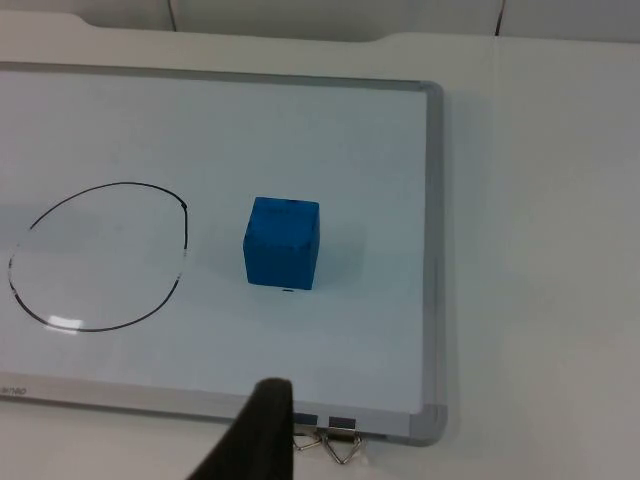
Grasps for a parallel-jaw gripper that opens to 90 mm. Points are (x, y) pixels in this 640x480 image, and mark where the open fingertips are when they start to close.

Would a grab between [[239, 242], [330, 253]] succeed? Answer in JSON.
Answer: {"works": true}

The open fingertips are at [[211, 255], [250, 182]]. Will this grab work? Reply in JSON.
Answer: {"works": false, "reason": "misses"}

